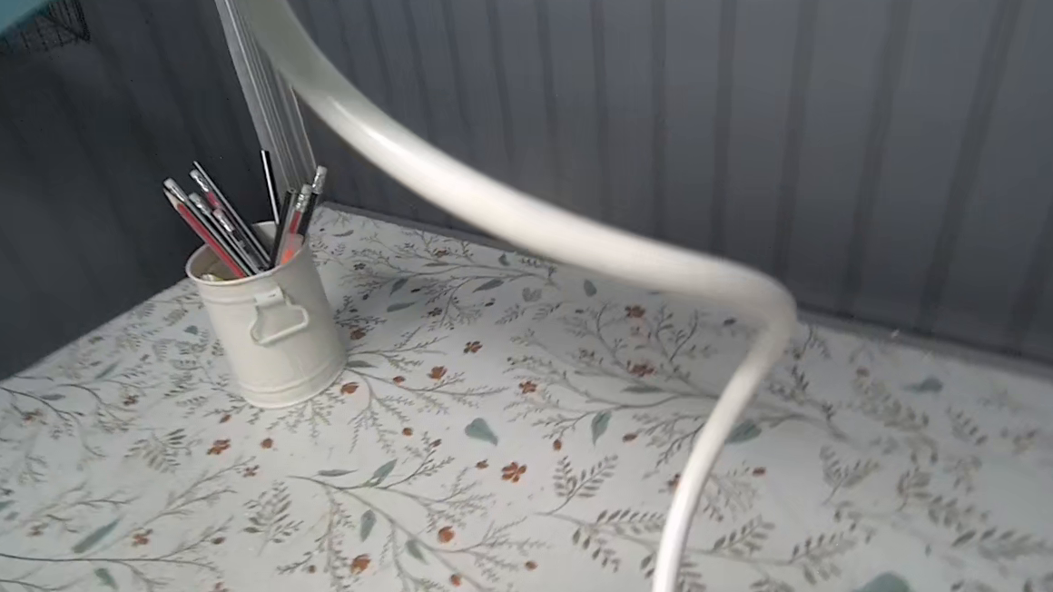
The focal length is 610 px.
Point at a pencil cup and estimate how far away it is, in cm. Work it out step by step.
Location: (267, 311)
Endpoints: (218, 339), (324, 291)
Span in pixels = √((324 − 218)² + (339 − 291)²) = 116 px
Actual span ≈ 8.5 cm
Distance from the camera = focal length × actual span ÷ span in pixels = 610 × 8.5 ÷ 116 = 44.7 cm
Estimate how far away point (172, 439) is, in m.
0.484
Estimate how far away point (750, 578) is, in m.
0.329
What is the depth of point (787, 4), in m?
0.436
